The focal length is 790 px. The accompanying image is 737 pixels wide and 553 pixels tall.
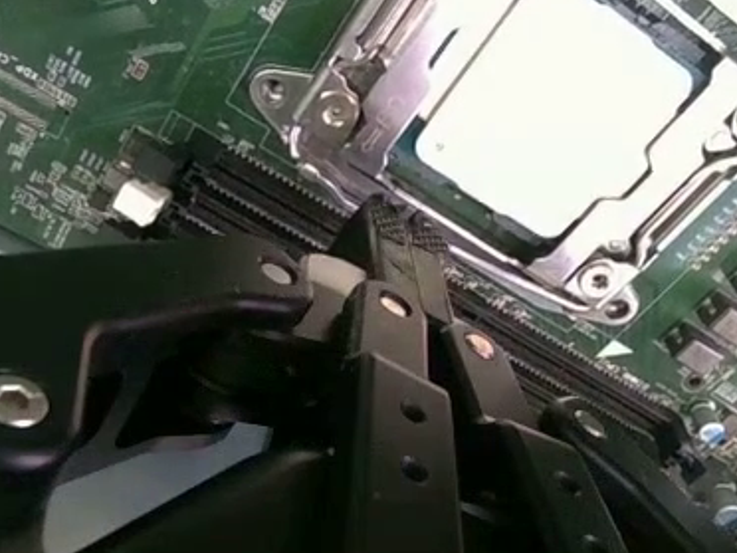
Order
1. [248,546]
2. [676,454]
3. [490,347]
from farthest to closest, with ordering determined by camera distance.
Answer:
[676,454], [490,347], [248,546]

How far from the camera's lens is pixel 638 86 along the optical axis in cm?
15.2

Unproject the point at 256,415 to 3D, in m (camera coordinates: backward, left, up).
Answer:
(-0.110, 0.016, -0.020)

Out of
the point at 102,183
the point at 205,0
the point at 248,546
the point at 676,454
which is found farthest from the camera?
the point at 676,454

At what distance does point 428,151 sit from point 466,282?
1.51 inches

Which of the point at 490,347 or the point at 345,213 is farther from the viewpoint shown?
the point at 345,213

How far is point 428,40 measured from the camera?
0.148 meters

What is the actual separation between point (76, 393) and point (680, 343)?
0.152 m

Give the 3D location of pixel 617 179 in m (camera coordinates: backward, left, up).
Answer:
(-0.163, -0.051, 0.020)

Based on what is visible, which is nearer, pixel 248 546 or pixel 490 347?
pixel 248 546

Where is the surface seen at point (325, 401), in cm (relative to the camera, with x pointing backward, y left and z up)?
(-10.3, 0.6, -1.6)

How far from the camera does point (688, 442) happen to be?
7.78 inches

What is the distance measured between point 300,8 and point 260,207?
43 mm

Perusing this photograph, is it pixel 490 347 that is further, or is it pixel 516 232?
pixel 516 232

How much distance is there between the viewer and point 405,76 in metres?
0.152

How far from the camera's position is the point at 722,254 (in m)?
0.179

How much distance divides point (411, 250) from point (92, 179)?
0.076 m

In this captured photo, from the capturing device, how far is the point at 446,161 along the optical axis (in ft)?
0.525

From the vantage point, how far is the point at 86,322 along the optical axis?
0.082m

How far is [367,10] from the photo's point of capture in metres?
0.148

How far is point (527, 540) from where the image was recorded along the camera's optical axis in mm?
86

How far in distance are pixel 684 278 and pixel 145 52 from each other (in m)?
0.128
